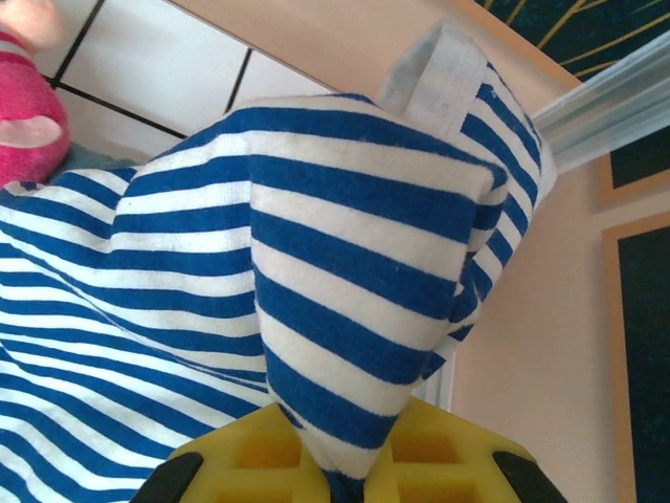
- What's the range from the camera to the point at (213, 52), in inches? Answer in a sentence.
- From the viewpoint of this photo, the point at (213, 52) is 12.0 inches away.
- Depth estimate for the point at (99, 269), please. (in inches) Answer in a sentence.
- The camera is separated from the point at (99, 269) by 4.0 inches.
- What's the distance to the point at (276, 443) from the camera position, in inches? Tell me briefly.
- The depth of the point at (276, 443) is 2.7 inches.
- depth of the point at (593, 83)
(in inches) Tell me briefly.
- The point at (593, 83) sits 12.5 inches from the camera.
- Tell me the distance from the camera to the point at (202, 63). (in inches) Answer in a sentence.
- In camera coordinates, the point at (202, 63) has a depth of 11.8 inches.
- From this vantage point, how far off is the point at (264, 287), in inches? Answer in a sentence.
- The point at (264, 287) lies at roughly 2.6 inches from the camera.
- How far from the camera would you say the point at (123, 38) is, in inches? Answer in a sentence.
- In this image, the depth of the point at (123, 38) is roughly 10.9 inches.
